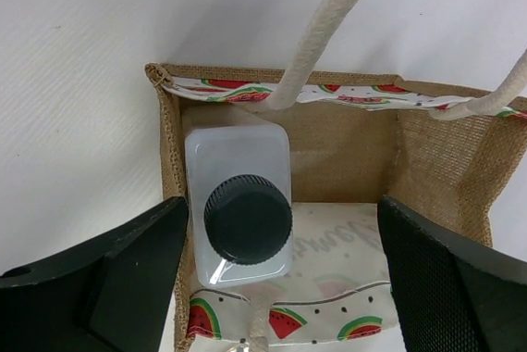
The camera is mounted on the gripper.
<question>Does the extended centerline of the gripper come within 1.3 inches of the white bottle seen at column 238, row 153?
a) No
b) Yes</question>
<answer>b)</answer>
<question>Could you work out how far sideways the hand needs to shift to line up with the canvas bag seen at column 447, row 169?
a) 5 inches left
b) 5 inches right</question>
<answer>b)</answer>
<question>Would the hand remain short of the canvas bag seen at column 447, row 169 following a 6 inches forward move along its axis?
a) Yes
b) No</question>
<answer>b)</answer>
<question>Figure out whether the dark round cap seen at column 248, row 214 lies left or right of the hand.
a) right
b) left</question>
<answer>b)</answer>
